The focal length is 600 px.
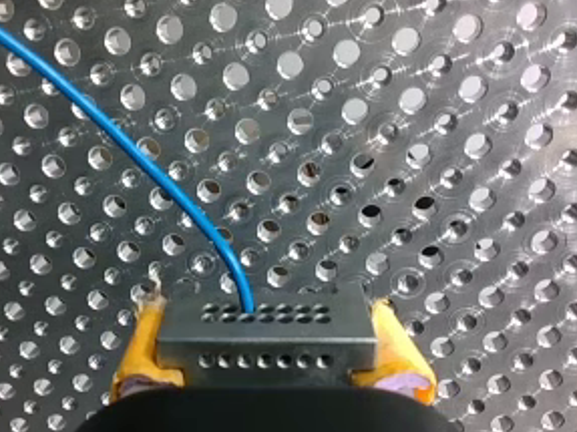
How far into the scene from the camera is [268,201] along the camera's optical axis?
0.772 ft

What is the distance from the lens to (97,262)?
0.824 feet

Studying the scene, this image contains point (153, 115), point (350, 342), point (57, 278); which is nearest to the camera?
point (350, 342)

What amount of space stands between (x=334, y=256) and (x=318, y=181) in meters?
0.031

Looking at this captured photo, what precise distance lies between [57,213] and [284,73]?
109 millimetres

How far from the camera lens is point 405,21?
21.0cm

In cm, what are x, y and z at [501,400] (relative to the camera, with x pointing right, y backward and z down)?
(8.8, -25.4, 7.7)

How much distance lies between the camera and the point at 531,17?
0.677 ft

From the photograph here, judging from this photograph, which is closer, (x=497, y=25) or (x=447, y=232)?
(x=497, y=25)

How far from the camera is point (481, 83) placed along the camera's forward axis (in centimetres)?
21.4

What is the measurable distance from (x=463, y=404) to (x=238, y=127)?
14.9cm

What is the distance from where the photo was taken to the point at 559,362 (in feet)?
0.807

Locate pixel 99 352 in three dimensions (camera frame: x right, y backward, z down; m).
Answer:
(-0.085, -0.266, 0.061)

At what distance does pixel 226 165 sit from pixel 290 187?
1.04 inches

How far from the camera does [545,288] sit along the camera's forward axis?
23.7cm

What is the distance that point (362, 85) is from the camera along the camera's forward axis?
21.8 centimetres

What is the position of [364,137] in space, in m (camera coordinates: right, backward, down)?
(0.028, -0.224, -0.028)

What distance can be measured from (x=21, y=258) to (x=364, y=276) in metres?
0.145

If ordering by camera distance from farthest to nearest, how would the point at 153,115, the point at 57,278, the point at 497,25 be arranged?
the point at 57,278
the point at 153,115
the point at 497,25

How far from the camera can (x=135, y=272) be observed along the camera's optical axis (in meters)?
0.251

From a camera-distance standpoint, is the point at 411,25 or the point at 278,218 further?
the point at 278,218

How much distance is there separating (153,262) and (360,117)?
102 millimetres

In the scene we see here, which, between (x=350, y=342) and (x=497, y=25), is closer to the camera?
(x=350, y=342)
